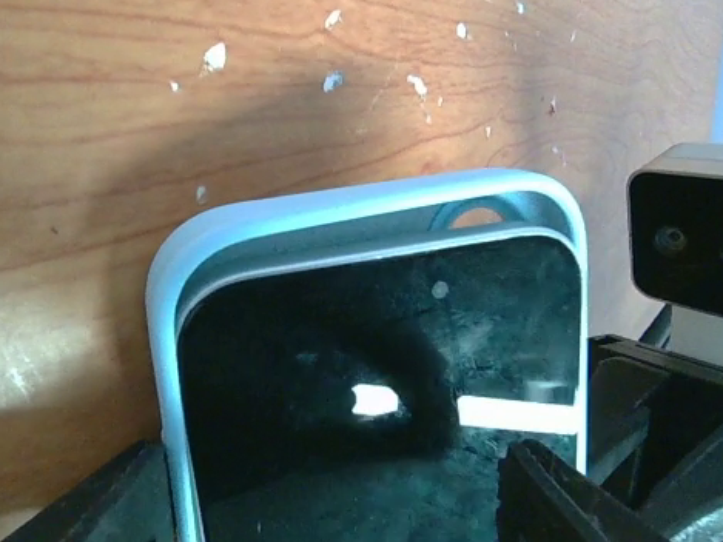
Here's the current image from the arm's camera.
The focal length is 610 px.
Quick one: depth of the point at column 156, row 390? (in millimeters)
94

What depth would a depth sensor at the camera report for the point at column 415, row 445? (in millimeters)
105

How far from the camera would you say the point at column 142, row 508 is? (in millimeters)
82

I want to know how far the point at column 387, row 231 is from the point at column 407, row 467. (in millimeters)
41

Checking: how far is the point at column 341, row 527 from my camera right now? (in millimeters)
102

